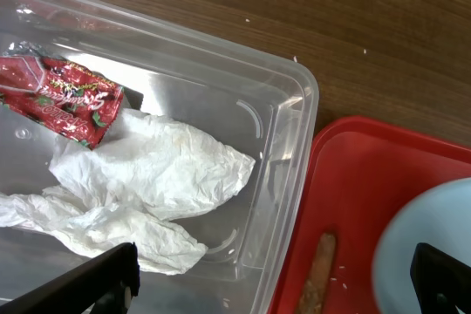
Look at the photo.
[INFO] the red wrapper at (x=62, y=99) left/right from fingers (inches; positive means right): -7
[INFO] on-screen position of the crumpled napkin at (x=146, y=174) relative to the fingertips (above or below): above
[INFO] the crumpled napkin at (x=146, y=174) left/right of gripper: left
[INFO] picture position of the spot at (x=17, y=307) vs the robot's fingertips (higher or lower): lower
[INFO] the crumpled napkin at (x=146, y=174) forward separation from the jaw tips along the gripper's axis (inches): 5
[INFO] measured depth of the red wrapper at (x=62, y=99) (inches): 9
